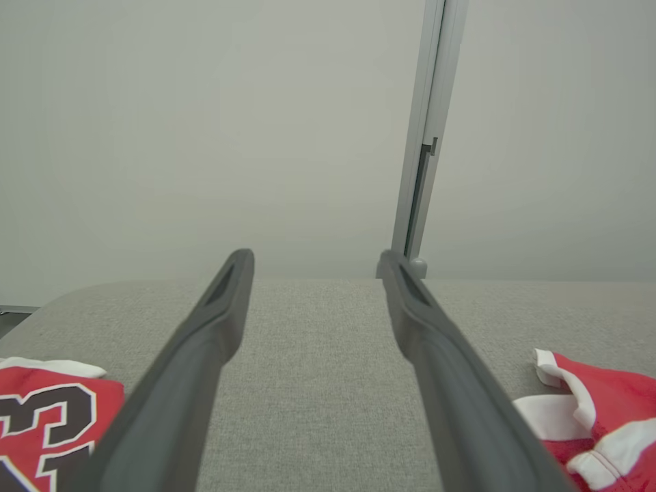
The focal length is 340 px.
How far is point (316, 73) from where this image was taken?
573 mm

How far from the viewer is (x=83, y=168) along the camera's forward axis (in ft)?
2.110

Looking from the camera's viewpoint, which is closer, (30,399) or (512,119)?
(30,399)

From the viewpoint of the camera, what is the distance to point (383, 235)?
2.349 feet

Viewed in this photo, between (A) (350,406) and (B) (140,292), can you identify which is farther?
(B) (140,292)

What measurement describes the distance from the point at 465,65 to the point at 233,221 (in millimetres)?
526

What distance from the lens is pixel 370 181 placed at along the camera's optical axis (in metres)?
0.662

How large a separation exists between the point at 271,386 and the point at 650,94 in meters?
0.818

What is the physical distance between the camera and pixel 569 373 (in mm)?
246

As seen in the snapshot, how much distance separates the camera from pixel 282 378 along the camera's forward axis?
27.9 centimetres

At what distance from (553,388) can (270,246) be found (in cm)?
55.7

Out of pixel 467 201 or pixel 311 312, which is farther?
pixel 467 201

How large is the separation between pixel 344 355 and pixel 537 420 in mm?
153

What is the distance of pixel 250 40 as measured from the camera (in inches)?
21.63

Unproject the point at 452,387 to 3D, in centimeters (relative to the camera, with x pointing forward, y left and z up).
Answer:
(6.4, -2.4, -2.7)

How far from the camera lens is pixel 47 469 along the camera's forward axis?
0.185 meters

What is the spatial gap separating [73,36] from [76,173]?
246 mm

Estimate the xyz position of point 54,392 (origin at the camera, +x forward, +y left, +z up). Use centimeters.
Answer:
(22.3, 18.5, -10.0)

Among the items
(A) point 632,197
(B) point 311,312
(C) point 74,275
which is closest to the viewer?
(B) point 311,312

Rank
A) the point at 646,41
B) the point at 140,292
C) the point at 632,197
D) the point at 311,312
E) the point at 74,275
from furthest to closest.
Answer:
1. the point at 74,275
2. the point at 632,197
3. the point at 646,41
4. the point at 140,292
5. the point at 311,312

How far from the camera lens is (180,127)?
0.611 metres

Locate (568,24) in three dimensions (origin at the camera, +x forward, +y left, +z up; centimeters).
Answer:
(53.9, -41.0, 37.7)

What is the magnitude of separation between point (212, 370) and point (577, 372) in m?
0.285
